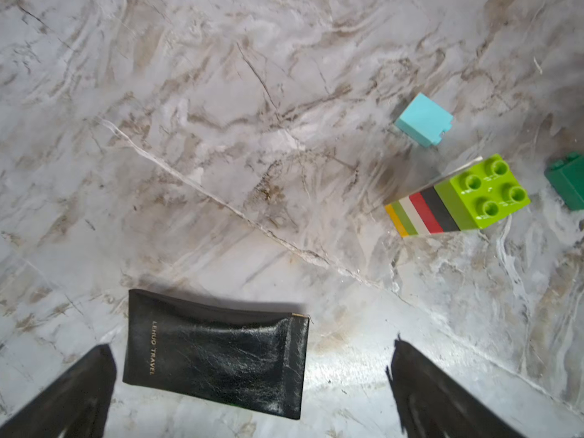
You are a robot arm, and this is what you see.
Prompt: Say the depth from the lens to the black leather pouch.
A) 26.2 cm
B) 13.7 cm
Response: A

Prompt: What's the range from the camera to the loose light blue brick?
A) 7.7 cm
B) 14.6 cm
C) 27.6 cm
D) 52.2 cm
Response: C

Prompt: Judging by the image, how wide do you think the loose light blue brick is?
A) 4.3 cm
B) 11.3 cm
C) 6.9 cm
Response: A

